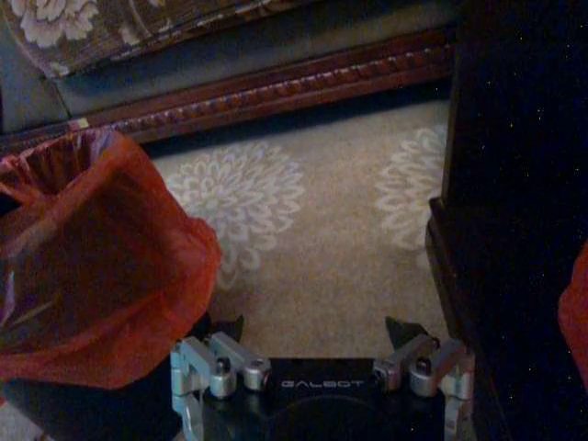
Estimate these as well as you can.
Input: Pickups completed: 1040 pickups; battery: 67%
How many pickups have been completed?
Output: 1040 pickups
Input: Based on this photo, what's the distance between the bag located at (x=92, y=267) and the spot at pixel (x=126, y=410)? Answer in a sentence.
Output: Measured point to point, the bag located at (x=92, y=267) and the spot at pixel (x=126, y=410) are 14.9 cm apart.
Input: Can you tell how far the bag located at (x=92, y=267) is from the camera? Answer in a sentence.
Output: Seen from the camera, the bag located at (x=92, y=267) lies at a depth of 28.4 cm.
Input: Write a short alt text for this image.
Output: A robot gripper above a flower-patterned carpet, beside a bin lined with a red-orange bag.
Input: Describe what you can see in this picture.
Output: A robot gripper with silver jaws reaches in from the bottom, over a beige floor covering with pale flower designs. On the left is a dark bin lined with a thin red-orange bag, and a tall dark piece of furniture stands on the right. Behind them is what looks like a sofa with carved wooden trim and floral fabric.
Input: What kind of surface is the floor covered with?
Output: A beige carpet with pale flower patterns
